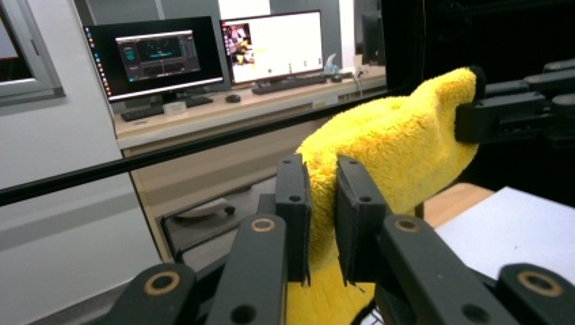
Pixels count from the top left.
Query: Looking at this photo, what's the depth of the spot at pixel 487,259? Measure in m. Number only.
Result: 0.492
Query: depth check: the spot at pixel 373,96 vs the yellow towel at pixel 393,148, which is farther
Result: spot at pixel 373,96
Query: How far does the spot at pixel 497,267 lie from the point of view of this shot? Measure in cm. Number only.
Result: 47.4
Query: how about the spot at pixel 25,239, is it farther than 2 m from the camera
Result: Nope.
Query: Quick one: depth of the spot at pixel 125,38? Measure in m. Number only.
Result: 1.414
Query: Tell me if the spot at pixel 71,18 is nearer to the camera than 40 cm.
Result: Nope.
